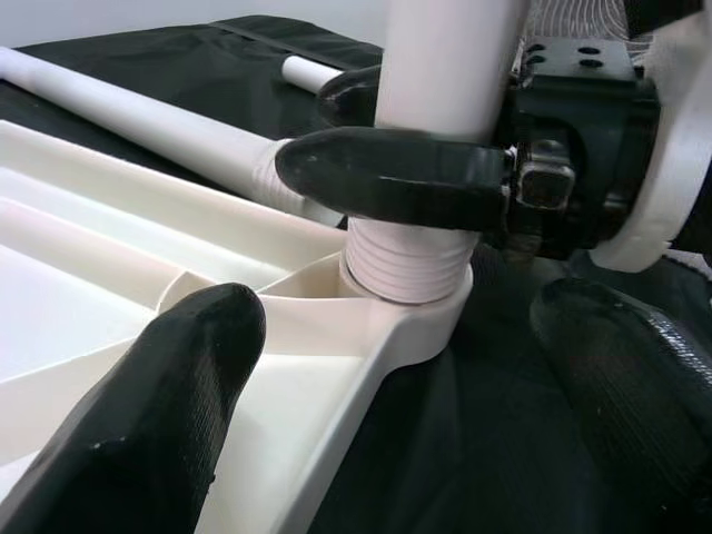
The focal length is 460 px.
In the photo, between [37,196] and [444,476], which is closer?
[444,476]

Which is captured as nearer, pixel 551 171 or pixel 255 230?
pixel 551 171

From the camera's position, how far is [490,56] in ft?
0.364

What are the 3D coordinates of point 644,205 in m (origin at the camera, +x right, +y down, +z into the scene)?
(0.066, -0.014, 0.107)

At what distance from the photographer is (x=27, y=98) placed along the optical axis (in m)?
0.362

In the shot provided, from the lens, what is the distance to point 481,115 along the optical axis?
0.386 feet

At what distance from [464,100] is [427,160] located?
0.066 ft

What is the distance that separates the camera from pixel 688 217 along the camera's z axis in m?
0.105

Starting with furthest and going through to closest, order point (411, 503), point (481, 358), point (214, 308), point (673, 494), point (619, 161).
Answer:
point (481, 358)
point (411, 503)
point (619, 161)
point (214, 308)
point (673, 494)

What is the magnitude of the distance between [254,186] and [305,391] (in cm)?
12.5

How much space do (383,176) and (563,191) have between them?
4.1cm

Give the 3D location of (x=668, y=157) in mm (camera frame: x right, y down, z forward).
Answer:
(67, -24, 101)

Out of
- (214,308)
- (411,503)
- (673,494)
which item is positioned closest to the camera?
(673,494)

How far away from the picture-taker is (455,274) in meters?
0.167

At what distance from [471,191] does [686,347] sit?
2.19 inches

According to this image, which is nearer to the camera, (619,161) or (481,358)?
(619,161)

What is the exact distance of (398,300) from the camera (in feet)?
0.548

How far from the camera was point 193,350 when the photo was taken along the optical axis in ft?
0.224

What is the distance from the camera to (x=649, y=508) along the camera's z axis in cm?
6.4

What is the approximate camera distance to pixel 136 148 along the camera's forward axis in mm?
306

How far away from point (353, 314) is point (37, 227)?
15.7cm

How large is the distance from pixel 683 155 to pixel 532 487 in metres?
0.121

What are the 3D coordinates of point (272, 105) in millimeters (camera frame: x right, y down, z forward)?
(-82, -144, 412)
